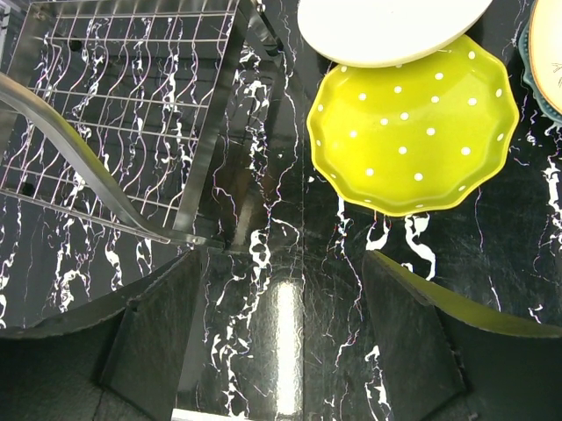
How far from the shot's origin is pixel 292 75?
41.7 centimetres

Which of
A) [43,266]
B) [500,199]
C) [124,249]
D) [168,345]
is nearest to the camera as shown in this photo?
[168,345]

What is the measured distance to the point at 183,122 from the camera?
46.3 cm

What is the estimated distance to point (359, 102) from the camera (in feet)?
1.215

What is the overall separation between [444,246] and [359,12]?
27.4cm

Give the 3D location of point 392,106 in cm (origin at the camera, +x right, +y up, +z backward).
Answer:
(11.3, 11.2, -35.7)

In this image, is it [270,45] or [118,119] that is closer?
[270,45]

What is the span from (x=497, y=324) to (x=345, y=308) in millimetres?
286

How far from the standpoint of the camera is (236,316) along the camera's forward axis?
0.386 metres

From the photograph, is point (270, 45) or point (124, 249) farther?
point (124, 249)

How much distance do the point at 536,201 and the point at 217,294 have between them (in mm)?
335

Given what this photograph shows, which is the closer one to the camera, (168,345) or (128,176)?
(168,345)

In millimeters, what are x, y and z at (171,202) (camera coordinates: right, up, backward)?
(-146, 16, -444)

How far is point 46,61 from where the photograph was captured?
0.592m

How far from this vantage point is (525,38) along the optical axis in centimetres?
31.3

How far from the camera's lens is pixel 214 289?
401mm

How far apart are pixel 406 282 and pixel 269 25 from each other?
1.263ft

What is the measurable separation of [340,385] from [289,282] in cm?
11.2

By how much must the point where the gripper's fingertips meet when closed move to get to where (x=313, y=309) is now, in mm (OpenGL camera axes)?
(31, -79, -209)

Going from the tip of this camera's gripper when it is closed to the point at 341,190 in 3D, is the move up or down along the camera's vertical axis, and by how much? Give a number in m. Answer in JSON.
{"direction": "up", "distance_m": 0.043}

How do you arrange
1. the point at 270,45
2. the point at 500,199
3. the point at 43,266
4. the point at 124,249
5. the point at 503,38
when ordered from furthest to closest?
the point at 43,266
the point at 124,249
the point at 270,45
the point at 503,38
the point at 500,199

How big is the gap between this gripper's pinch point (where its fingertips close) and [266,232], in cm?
24.3

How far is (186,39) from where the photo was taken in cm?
48.8

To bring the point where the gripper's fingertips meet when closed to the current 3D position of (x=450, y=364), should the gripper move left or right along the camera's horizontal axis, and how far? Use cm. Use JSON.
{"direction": "right", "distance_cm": 3.7}

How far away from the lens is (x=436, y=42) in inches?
12.17

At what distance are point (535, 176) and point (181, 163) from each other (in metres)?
0.392

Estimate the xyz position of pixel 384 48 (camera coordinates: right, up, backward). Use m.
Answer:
(0.100, 0.167, -0.344)
